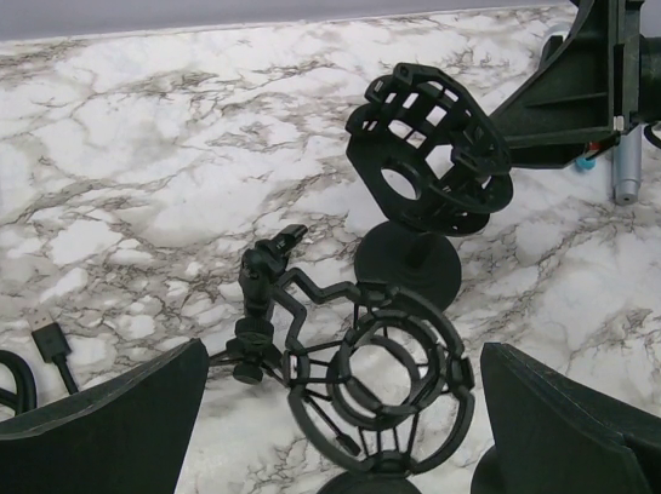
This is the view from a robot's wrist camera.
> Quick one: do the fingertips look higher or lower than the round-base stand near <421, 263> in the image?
lower
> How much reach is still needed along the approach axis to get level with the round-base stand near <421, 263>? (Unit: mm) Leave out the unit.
241
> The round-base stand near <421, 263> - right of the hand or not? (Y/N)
Y
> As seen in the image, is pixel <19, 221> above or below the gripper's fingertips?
above
